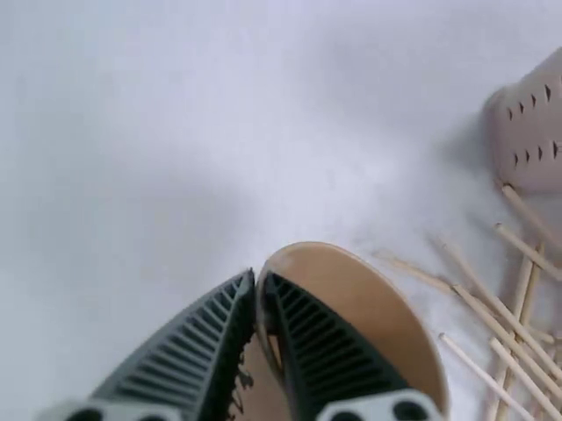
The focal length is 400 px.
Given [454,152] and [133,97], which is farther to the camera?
[133,97]

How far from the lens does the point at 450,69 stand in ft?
0.883

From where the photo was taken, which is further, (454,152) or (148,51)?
(148,51)

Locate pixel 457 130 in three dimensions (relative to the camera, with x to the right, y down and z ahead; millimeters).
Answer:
(119, -54, 268)

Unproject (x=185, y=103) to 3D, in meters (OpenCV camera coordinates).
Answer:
(-0.074, -0.082, 0.306)

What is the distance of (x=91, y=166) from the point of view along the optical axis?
32.2 cm

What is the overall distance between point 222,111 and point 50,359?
9.77 inches

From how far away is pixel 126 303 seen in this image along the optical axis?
0.315 metres

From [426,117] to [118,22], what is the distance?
0.816ft

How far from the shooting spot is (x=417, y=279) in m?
0.272

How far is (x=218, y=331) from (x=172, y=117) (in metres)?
0.239

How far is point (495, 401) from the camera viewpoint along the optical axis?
263 millimetres

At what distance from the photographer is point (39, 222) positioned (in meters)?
0.331

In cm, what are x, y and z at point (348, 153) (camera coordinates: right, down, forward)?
(4.7, -4.1, 28.2)

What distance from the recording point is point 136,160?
314mm

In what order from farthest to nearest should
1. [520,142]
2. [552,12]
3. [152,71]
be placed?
[152,71]
[552,12]
[520,142]

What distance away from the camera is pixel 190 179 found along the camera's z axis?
1.000 ft

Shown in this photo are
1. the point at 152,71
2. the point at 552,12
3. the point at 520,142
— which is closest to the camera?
the point at 520,142

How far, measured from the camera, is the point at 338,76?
0.283 metres

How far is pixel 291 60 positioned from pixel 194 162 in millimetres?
104

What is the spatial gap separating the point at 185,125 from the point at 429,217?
0.629 ft

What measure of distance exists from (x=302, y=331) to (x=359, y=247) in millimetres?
183

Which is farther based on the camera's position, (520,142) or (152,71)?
(152,71)
